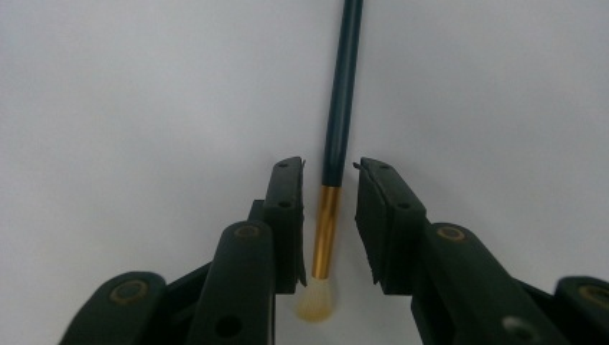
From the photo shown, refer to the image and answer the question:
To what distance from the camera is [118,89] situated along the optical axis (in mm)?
118

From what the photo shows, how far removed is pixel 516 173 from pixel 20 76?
192 mm

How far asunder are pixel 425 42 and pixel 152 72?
10.2cm

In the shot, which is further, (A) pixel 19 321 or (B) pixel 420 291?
(A) pixel 19 321

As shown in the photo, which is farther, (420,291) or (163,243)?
(163,243)

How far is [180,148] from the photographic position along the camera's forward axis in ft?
0.39

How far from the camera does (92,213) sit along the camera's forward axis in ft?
0.40

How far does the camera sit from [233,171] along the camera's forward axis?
120 mm

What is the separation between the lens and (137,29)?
0.12m

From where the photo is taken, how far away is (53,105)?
4.67 inches

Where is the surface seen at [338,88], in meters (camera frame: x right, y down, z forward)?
(0.012, -0.030, 0.113)

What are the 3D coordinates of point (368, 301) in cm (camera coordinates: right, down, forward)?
(2.6, 5.1, 12.4)

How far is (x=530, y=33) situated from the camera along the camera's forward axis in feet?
0.37

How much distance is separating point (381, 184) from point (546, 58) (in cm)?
8.7

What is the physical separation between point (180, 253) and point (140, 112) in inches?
2.24

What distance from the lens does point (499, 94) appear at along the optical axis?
11.5cm

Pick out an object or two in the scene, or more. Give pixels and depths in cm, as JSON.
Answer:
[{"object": "paintbrush", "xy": [342, 92], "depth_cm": 11.2}]
